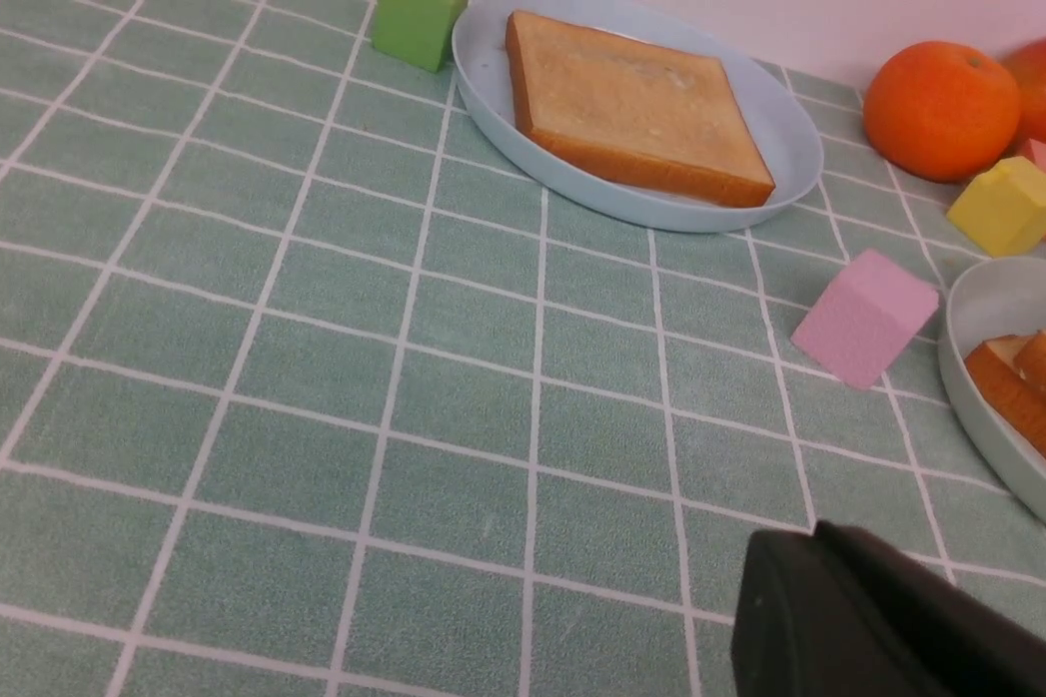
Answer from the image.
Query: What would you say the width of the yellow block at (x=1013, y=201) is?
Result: 4 cm
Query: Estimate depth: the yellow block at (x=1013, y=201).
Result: 44 cm
